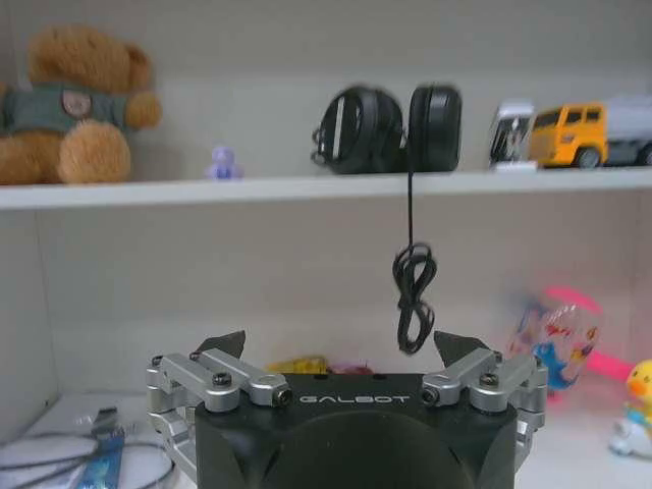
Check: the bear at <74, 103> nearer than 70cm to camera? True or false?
true
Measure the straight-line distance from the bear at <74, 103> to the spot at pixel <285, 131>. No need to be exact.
about 27cm
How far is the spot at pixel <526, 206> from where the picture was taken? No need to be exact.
about 63cm
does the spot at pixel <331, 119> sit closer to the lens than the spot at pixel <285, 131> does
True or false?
true
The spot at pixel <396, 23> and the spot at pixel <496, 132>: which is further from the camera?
the spot at pixel <396, 23>
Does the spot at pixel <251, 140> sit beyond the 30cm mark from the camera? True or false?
true
